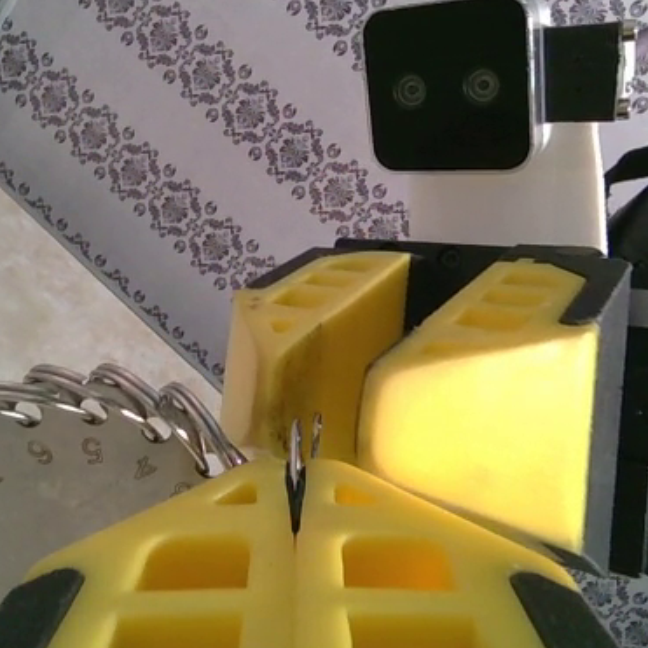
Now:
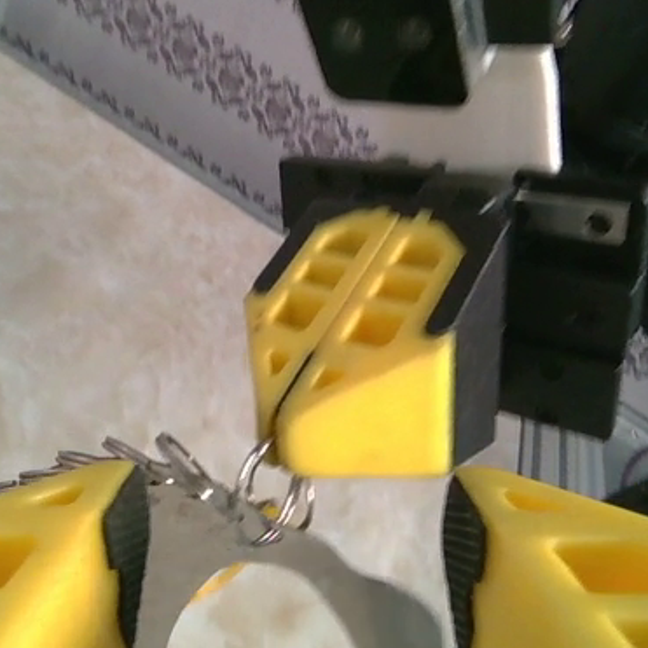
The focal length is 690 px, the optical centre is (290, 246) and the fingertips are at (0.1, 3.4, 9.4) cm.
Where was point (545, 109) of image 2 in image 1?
[597, 208]
